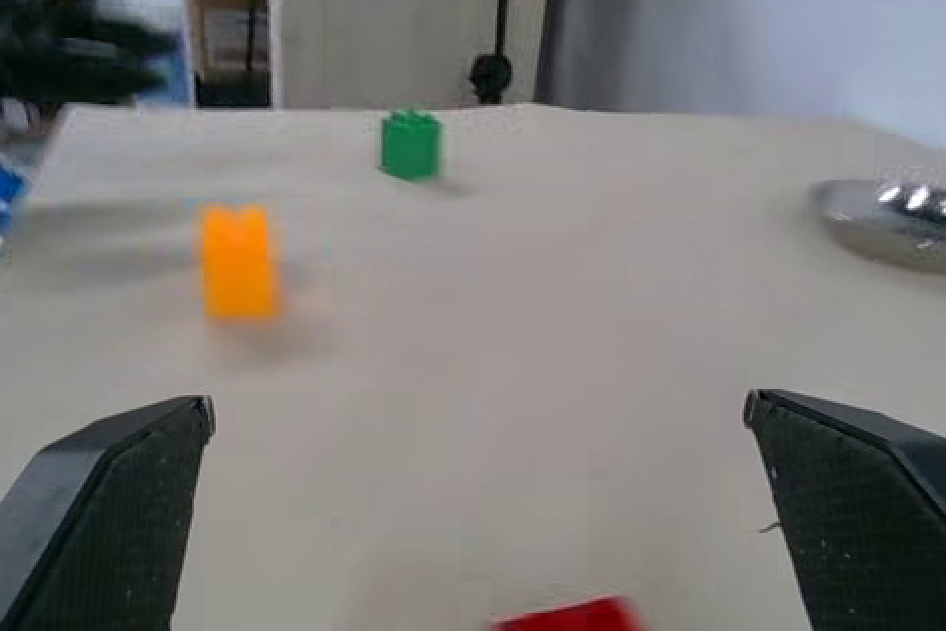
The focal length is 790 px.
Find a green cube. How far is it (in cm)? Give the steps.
Location: (412, 132)
Endpoints: (411, 110), (411, 180)
Size in pixels = 180 - 110 = 70 px
Real size ≈ 5.1 cm
Distance from the camera = focal length * real size / size in pixels = 790 * 5.1 / 70 = 57.6 cm
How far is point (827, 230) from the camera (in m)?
0.519
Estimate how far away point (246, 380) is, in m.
0.319
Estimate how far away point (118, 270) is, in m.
0.400
